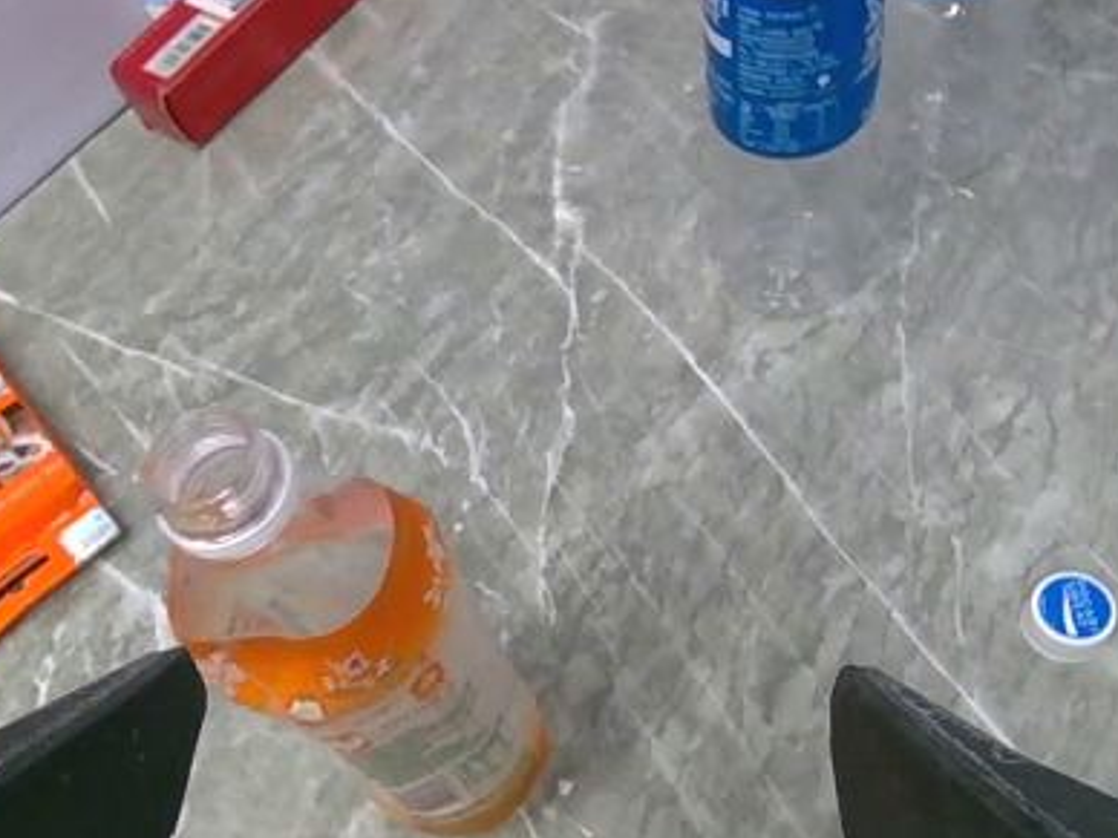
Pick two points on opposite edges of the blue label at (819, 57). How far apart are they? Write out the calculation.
Real size ≈ 5.9 cm
Opposite edges: (708, 61), (881, 56)
Size in the image = √((881 − 708)² + (61 − 56)²) = 173 px
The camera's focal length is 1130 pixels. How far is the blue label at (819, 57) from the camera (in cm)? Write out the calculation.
Depth = focal length × real size ÷ size in the image = 1130 × 5.9 ÷ 173 = 38.5 cm
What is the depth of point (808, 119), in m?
0.40
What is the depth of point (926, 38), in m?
0.57
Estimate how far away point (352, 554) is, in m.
0.25
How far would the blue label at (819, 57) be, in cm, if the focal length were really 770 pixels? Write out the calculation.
Depth = focal length × real size ÷ size in the image = 770 × 5.9 ÷ 173 = 26.3 cm
